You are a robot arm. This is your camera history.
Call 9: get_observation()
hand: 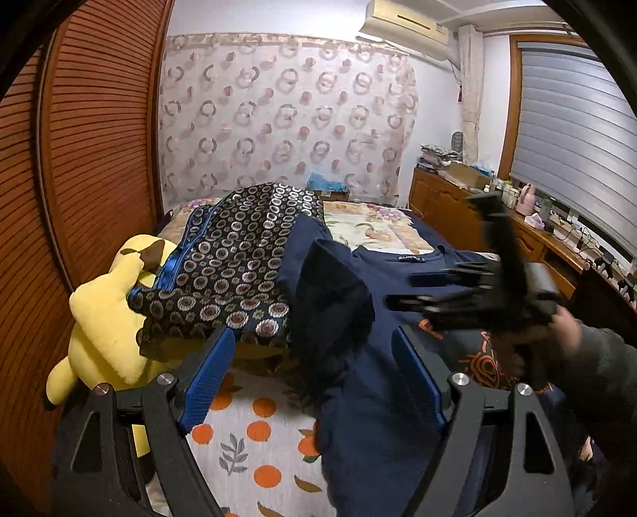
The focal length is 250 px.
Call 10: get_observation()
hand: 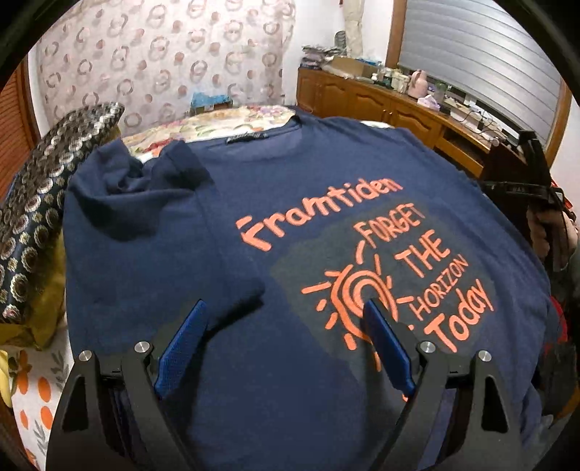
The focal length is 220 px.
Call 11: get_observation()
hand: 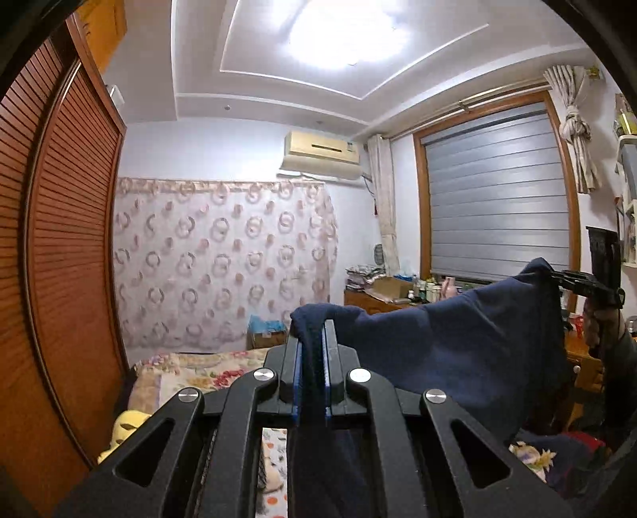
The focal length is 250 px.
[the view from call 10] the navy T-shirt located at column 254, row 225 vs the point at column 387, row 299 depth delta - 35 millimeters.
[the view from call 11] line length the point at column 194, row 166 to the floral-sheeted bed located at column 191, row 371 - 1732 millimeters.
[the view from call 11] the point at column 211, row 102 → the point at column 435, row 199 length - 2310 millimeters.
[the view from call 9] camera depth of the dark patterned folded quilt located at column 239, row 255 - 279 millimeters.
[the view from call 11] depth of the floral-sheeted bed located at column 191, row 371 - 1235 millimeters.
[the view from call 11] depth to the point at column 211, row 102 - 1703 millimeters.
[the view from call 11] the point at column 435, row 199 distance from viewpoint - 2108 millimeters.
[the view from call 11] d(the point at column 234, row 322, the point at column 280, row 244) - 879 millimeters.
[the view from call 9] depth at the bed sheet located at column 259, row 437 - 164 millimeters.
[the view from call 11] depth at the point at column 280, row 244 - 2371 millimeters.
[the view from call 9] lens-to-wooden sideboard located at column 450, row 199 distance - 1764 millimeters.
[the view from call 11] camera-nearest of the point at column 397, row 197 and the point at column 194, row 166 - The point at column 194, row 166.
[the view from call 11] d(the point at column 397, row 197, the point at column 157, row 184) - 2415 millimeters.
